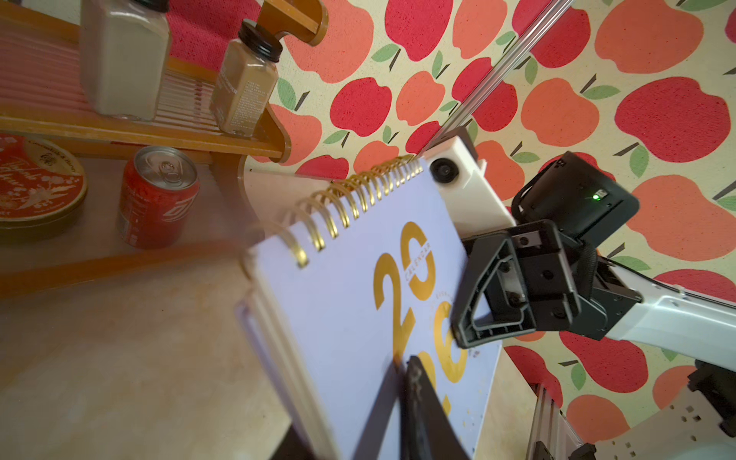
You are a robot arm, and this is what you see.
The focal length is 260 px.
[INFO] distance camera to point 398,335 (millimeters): 90
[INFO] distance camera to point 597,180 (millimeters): 183
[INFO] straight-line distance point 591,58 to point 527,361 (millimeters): 775
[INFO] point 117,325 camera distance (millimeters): 260
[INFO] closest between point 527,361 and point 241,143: point 241,143
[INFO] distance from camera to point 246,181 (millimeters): 495
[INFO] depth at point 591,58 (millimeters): 630
